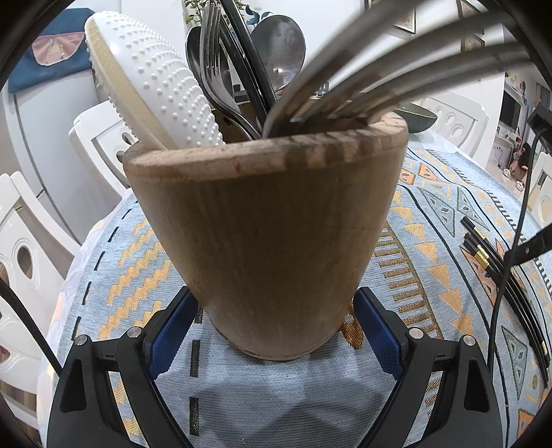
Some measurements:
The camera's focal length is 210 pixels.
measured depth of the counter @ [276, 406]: 3.5 in
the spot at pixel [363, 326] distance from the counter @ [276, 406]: 2.7 in
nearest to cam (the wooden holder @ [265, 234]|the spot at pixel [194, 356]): The wooden holder @ [265, 234]
